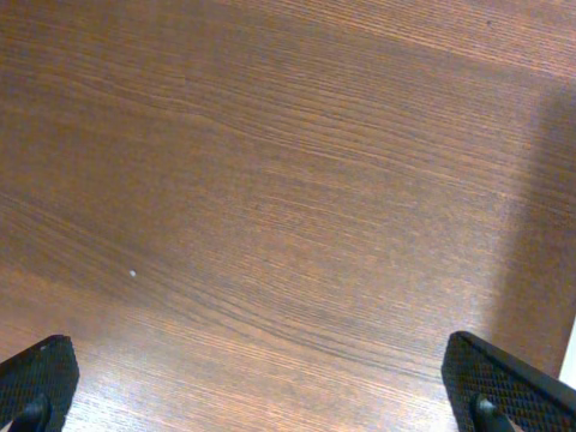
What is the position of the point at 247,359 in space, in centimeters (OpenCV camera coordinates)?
(-3.6, 12.6, 34.0)

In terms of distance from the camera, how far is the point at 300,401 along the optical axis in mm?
340

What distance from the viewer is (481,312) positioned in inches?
13.03

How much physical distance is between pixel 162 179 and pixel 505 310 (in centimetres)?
30.9

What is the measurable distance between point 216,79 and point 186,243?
14.3 centimetres

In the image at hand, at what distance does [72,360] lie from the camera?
0.09m

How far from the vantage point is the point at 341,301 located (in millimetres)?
335

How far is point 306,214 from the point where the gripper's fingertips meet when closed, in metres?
0.24

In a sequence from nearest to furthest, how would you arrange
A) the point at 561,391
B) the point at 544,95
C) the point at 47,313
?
1. the point at 561,391
2. the point at 544,95
3. the point at 47,313

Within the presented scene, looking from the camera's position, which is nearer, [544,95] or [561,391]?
[561,391]

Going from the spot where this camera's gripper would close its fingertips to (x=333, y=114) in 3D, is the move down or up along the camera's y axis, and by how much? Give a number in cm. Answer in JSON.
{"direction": "up", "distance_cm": 11.8}

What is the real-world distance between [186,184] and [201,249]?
5.8 cm

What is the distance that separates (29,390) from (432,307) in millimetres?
313

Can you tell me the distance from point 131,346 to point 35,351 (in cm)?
29.4

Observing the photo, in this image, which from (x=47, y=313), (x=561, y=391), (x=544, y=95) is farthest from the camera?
(x=47, y=313)

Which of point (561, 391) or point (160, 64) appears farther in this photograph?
point (160, 64)

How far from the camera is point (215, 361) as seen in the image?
34.1 cm

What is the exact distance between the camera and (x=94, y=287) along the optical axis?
1.122ft

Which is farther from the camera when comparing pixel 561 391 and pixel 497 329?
pixel 497 329

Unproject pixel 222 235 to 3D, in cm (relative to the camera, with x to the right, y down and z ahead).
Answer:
(-5.7, 1.7, 33.6)

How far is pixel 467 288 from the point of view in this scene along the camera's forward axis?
1.084ft

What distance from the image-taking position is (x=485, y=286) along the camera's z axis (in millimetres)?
330

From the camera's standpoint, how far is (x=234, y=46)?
1.077ft

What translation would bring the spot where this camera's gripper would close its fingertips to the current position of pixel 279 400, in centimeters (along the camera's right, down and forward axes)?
(-0.1, 12.8, 24.6)

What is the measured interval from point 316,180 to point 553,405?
10.79 inches

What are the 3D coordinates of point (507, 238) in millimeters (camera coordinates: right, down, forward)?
(178, 18, 327)

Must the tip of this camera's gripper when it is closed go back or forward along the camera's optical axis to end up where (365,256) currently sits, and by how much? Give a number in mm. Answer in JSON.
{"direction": "forward", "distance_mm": 237}
